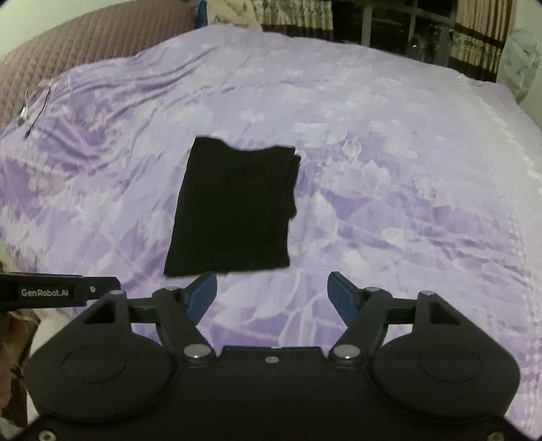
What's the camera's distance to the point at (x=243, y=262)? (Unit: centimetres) Around 33.5 cm.
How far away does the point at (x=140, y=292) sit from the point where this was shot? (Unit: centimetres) That's 30.3 cm.
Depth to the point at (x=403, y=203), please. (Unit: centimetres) Maybe 39.2 cm.
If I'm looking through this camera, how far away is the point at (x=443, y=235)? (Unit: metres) The point at (x=443, y=235) sits about 0.344 m away.
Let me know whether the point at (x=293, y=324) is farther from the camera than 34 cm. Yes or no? No.
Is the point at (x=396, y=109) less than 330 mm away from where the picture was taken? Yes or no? No.
